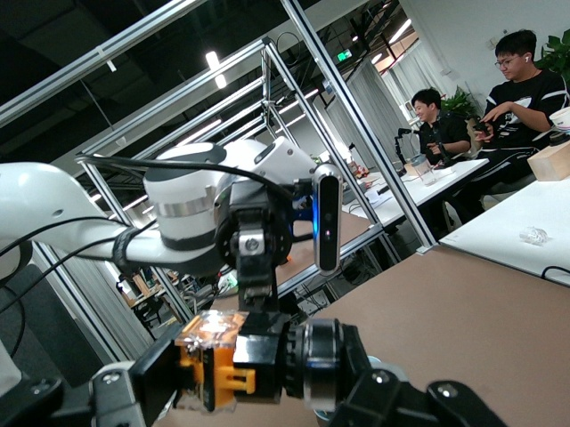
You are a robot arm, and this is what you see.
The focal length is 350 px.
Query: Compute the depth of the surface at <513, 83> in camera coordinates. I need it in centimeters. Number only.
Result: 227.7
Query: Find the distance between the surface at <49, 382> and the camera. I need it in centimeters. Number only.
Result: 10.6
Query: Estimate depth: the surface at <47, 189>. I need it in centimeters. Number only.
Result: 44.6
